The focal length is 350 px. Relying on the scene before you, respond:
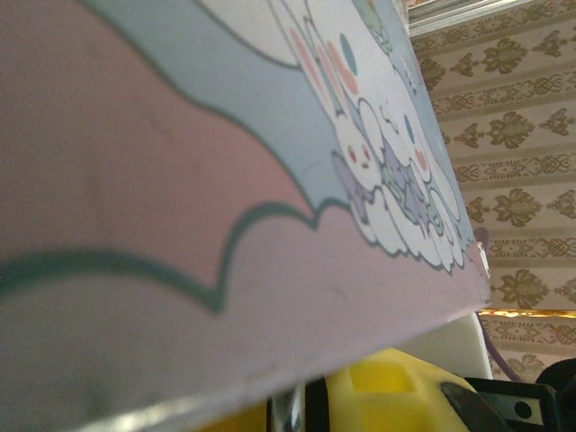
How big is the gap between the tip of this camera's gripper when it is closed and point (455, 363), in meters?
0.110

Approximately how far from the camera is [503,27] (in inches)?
25.46

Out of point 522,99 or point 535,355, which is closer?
point 535,355

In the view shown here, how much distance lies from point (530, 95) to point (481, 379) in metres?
0.636

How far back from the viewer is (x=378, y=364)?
0.235ft

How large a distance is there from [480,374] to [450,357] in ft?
0.045

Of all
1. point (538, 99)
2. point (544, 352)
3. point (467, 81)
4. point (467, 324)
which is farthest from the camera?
point (467, 81)

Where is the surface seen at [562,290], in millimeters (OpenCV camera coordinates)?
(440, 120, 563)

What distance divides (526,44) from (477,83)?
0.319 ft

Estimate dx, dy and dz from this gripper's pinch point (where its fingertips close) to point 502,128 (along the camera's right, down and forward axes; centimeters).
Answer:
(38.2, -19.4, 53.6)

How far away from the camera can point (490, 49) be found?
654 millimetres

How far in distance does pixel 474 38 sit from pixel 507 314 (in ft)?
1.695

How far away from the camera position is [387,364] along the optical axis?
0.238ft

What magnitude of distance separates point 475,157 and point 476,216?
0.109 m

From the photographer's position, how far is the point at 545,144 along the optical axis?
59.4 cm

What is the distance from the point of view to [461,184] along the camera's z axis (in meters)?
0.656

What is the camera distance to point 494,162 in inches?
24.82

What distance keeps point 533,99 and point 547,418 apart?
25.23 inches

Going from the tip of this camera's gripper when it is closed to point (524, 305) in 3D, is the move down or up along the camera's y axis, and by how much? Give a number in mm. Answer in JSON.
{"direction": "down", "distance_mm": 116}

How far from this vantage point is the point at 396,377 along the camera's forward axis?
72mm

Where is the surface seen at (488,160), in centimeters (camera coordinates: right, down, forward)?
(36.0, -10.2, 63.6)

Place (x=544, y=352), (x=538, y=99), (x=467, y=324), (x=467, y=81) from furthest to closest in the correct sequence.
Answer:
(x=467, y=81) > (x=538, y=99) > (x=544, y=352) > (x=467, y=324)

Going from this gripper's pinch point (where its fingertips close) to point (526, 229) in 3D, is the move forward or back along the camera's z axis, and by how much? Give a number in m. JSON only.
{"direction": "forward", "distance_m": 0.502}

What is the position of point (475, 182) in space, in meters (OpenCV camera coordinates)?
(0.341, -0.063, 0.644)

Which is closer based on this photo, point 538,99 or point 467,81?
point 538,99

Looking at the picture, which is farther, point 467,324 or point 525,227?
point 525,227

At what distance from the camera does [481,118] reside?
64.9 centimetres
